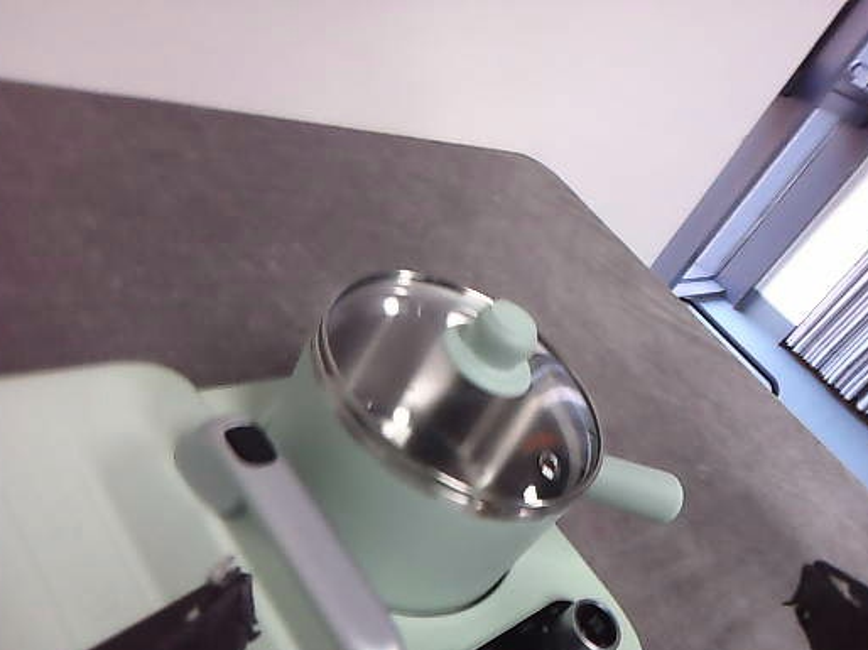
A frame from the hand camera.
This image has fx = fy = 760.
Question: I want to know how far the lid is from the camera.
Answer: Approximately 35.9 centimeters.

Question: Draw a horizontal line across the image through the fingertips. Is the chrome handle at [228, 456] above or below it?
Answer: Above.

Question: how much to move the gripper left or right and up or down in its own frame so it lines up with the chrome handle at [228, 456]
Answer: Left: 11.8 centimeters and down: 5.3 centimeters.

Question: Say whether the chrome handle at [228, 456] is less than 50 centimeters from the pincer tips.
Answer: Yes.

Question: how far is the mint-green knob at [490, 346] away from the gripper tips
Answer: Approximately 24.4 centimeters.

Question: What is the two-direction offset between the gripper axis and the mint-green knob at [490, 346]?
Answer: Left: 1.9 centimeters and down: 2.9 centimeters.

